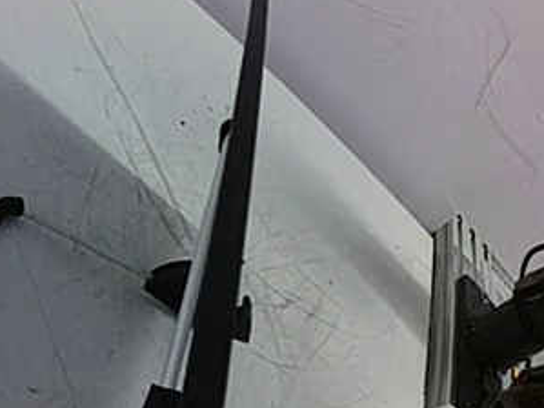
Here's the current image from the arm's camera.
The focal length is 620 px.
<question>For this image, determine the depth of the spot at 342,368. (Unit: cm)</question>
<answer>approx. 46.1 cm</answer>
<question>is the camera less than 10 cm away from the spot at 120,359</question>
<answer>no</answer>
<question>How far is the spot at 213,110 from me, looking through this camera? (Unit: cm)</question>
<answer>approx. 54.1 cm</answer>
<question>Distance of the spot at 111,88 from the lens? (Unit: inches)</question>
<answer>approx. 18.0 in</answer>
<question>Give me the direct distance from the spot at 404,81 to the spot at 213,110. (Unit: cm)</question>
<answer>approx. 25.2 cm</answer>
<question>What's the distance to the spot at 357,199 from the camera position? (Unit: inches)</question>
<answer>approx. 25.2 in</answer>
